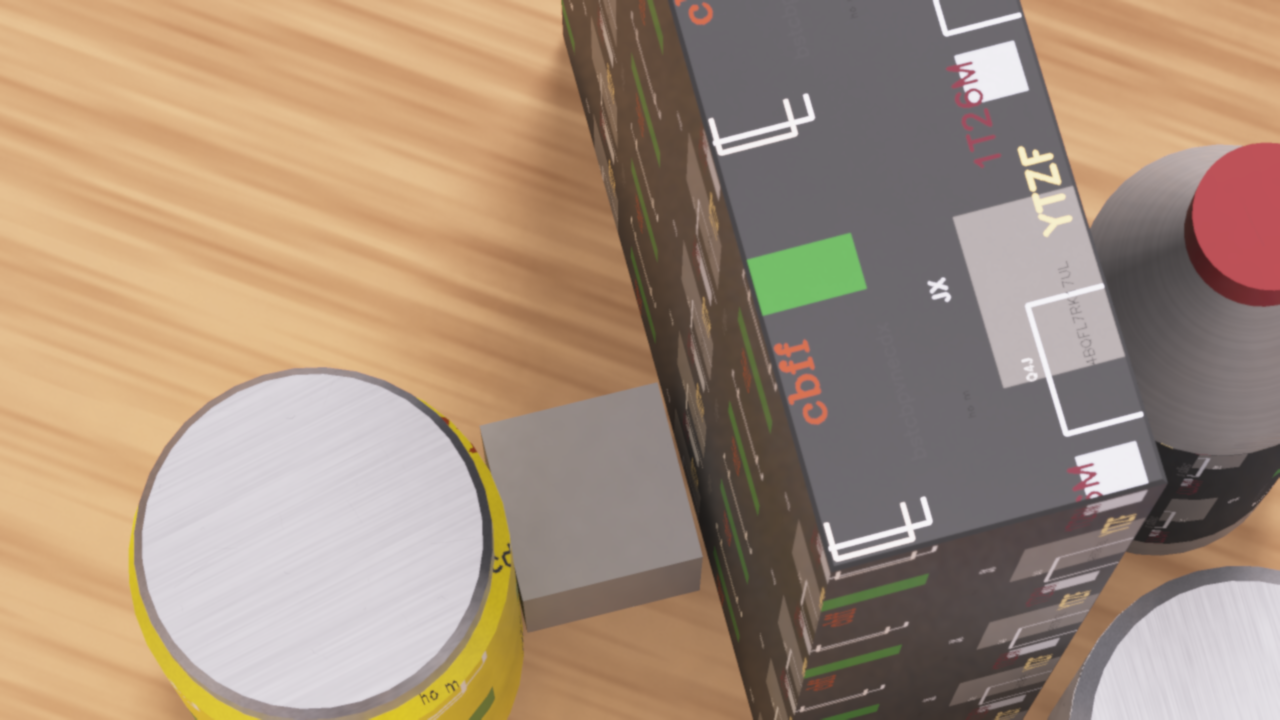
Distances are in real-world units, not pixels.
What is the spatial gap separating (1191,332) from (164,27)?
11.74 inches

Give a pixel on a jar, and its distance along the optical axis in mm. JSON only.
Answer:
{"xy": [327, 558], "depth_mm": 843}

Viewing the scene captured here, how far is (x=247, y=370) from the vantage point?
3.256 ft

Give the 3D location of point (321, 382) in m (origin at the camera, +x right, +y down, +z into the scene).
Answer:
(-0.065, 0.005, 0.851)

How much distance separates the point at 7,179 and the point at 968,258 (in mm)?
363

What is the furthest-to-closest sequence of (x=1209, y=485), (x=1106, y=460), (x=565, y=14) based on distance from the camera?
(x=565, y=14) > (x=1209, y=485) > (x=1106, y=460)

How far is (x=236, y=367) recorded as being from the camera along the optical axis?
39.08 inches

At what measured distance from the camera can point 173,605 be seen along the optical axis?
84.0 cm

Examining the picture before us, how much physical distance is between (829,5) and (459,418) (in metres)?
0.292

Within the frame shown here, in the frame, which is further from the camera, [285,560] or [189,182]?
[189,182]

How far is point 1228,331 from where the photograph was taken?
2.727 feet

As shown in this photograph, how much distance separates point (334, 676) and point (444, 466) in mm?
49

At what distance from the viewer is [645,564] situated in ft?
3.080

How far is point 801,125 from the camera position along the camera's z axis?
2.340ft

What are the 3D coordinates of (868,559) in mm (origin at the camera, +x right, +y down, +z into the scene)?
(38, 34, 696)

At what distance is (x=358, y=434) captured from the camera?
33.41 inches

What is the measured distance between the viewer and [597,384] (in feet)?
3.254

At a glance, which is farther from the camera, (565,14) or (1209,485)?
(565,14)
